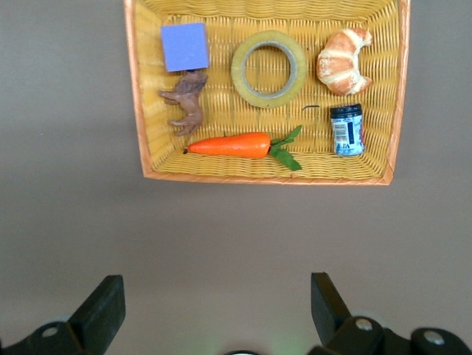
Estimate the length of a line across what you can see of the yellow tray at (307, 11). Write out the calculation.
True size ≈ 39.5 cm
Edges: (132, 80), (405, 84)
Size in pixels = √((405 - 132)² + (84 - 80)²) = 273 px
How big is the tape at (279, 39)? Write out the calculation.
True size ≈ 11.1 cm
Edges: (269, 30), (269, 107)
Size in pixels = 107 - 30 = 77 px
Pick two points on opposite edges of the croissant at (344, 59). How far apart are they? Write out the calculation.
True size ≈ 9.5 cm
Edges: (344, 29), (344, 95)
Size in pixels = 95 - 29 = 66 px
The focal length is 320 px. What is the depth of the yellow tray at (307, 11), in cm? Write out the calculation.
Depth = focal length × true size / size in pixels = 320 × 39.5 / 273 = 46.3 cm
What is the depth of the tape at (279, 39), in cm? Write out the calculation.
Depth = focal length × true size / size in pixels = 320 × 11.1 / 77 = 46.1 cm
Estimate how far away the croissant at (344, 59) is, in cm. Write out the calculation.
Depth = focal length × true size / size in pixels = 320 × 9.5 / 66 = 46.1 cm
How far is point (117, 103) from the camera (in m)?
0.54
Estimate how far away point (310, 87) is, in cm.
52.1
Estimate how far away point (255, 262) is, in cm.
60.0
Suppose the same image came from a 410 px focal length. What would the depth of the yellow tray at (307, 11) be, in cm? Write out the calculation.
Depth = focal length × true size / size in pixels = 410 × 39.5 / 273 = 59.3 cm
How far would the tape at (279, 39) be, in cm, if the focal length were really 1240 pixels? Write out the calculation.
Depth = focal length × true size / size in pixels = 1240 × 11.1 / 77 = 178.8 cm
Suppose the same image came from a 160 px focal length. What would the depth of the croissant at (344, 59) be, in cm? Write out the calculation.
Depth = focal length × true size / size in pixels = 160 × 9.5 / 66 = 23.0 cm
